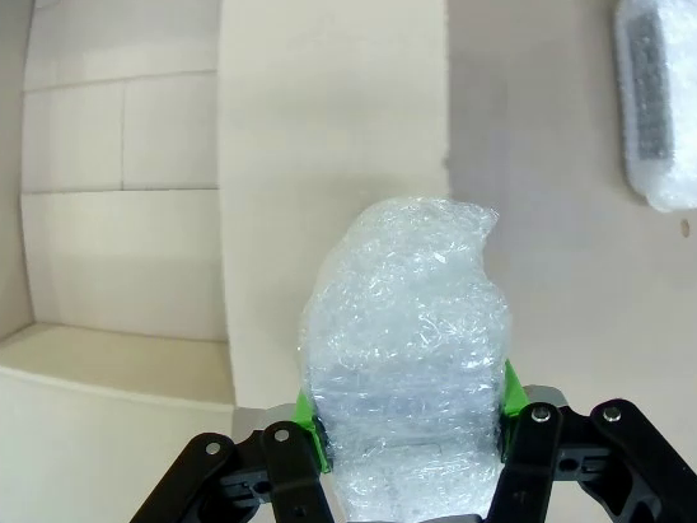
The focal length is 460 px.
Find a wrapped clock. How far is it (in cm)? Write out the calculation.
Pixel: (408, 322)
Edges: (302, 360), (505, 360)
Apparent span = 505 − 302 = 203 px
Real span ≈ 5.0 cm
Depth = focal length × real span ÷ apparent span = 460 × 5.0 ÷ 203 = 11.3 cm
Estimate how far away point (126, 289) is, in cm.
34.7
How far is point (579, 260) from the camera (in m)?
0.351
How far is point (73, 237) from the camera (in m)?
0.339
